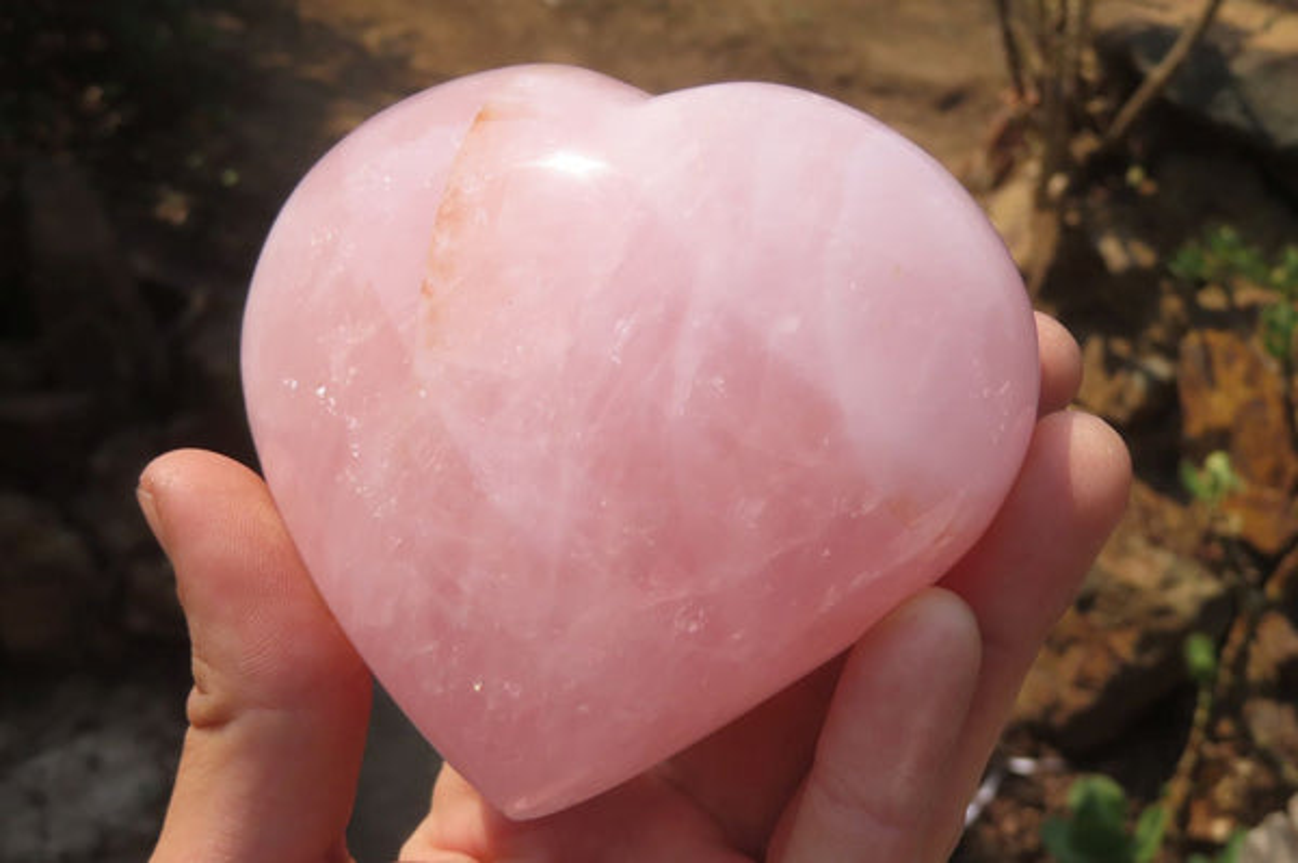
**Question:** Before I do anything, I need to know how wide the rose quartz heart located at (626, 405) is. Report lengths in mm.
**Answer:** About 100 mm

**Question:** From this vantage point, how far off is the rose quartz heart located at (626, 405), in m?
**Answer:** About 0.245 m

